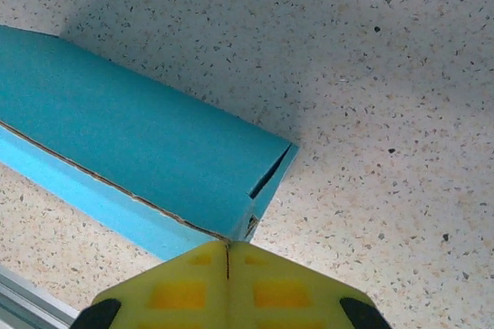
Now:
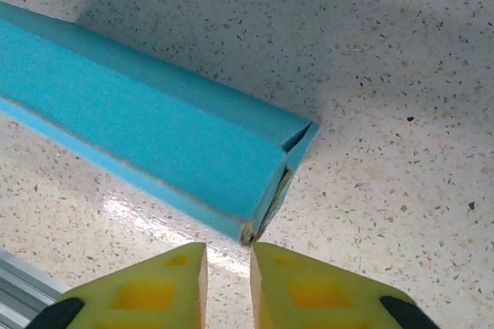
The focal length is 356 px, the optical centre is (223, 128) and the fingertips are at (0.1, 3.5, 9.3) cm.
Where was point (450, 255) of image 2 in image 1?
[422, 283]
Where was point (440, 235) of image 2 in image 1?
[415, 263]
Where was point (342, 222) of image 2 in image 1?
[321, 247]
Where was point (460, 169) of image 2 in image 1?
[437, 202]
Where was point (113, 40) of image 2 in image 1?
[102, 57]
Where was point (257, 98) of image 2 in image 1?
[244, 121]
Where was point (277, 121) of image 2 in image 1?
[255, 155]
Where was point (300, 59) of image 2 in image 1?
[287, 86]
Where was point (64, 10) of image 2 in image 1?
[54, 21]
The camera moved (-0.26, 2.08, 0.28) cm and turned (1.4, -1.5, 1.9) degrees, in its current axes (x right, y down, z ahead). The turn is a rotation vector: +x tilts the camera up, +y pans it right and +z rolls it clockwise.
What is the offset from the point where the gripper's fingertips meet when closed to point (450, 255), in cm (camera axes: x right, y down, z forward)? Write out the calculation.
Same point in image 1: (422, 283)
Lens distortion: small
Corrected for the turn = (422, 283) rotated by (-1.4, 1.5, -1.9) degrees = (442, 289)
Disparity in y = 289 - 255 = 34 px
Pixels from centre = 289 - 128 = 161 px
Depth = (focal length * move down - pixels from centre * move ahead) / disparity = (356 * 2.08 - 161 * 0.28) / 34 = (740.48 - 45.08) / 34 = 695.4 / 34 = 20.5 cm
Right of the camera ~ 13.3 cm
Down from the camera ~ 7.3 cm
From the fingertips = (right, down, depth) - fingertips = (13.3, 7.3, 20.5) - (0.1, 3.5, 9.3) = (13.2, 3.8, 11.2) cm
Between the fingers? no
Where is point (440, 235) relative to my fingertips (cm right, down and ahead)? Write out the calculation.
Same point in image 1: (415, 263)
Lens distortion: small
Corrected for the turn = (415, 263) rotated by (-1.4, 1.5, -1.9) degrees = (434, 268)
Disparity in y = 268 - 235 = 33 px
Pixels from centre = 268 - 128 = 140 px
Depth = (focal length * move down - pixels from centre * move ahead) / disparity = (356 * 2.08 - 140 * 0.28) / 33 = (740.48 - 39.2) / 33 = 701.28 / 33 = 21.3 cm
Right of the camera ~ 13.2 cm
Down from the camera ~ 6.4 cm
From the fingertips = (right, down, depth) - fingertips = (13.2, 6.4, 21.3) - (0.1, 3.5, 9.3) = (13.1, 2.9, 12.0) cm
Between the fingers? no
